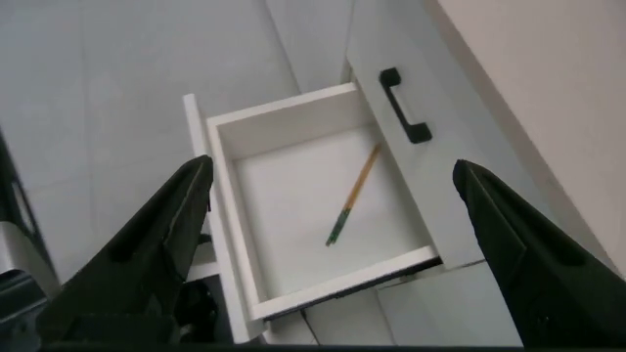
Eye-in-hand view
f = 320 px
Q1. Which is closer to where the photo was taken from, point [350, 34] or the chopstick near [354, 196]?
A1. point [350, 34]

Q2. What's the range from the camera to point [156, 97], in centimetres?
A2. 120.2

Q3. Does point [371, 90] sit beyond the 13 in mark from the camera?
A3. Yes

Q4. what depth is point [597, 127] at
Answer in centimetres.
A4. 24.0

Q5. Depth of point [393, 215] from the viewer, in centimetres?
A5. 63.7

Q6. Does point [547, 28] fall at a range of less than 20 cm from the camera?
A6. No

